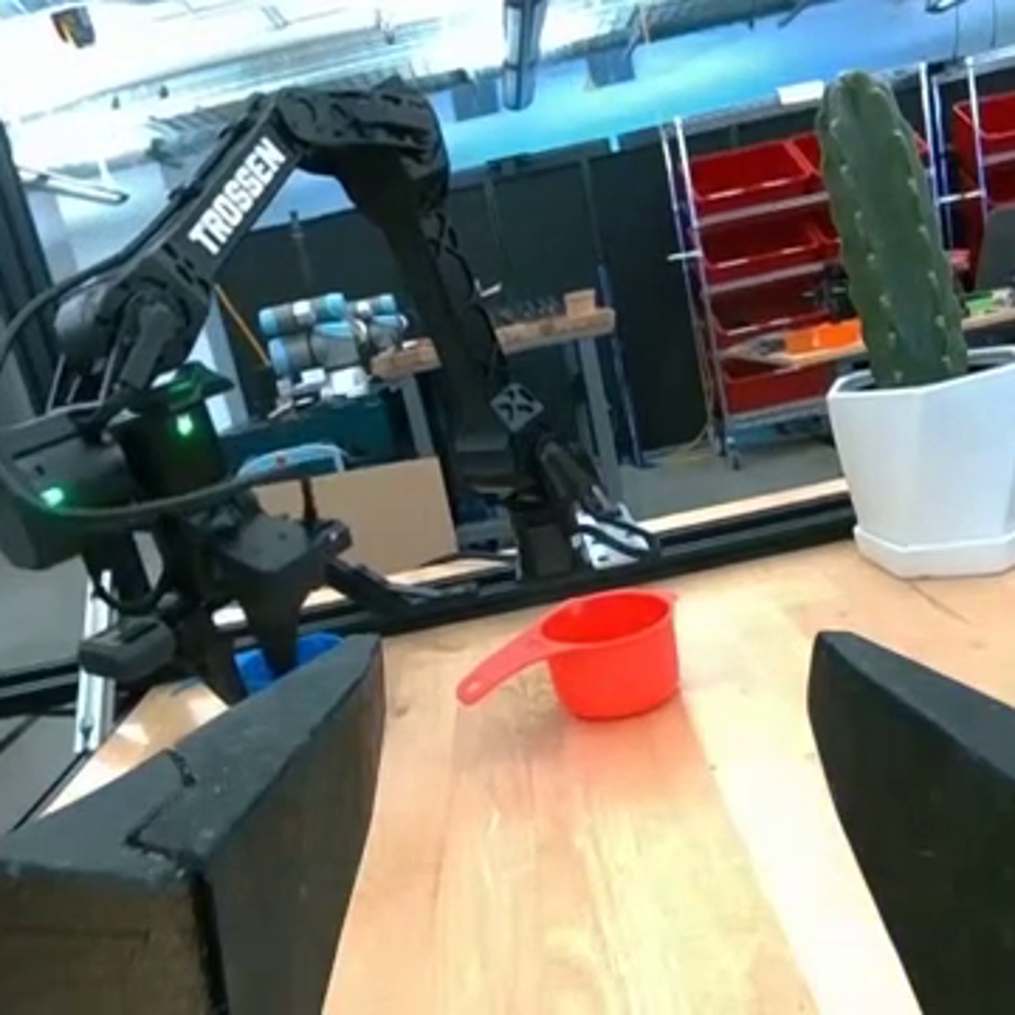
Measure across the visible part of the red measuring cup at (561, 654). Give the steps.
Physical size ≈ 10.8 cm
Opposite edges: (491, 654), (675, 654)
Size in the image = 675 - 491 = 184 px
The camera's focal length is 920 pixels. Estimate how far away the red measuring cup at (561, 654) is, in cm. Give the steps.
Distance from the camera = focal length * physical size / size in the image = 920 * 10.8 / 184 = 54.0 cm
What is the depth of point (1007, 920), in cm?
7.1
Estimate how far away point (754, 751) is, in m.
0.479
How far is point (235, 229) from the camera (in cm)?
56.4
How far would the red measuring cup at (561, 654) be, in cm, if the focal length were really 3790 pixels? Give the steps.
Distance from the camera = focal length * physical size / size in the image = 3790 * 10.8 / 184 = 222.5 cm
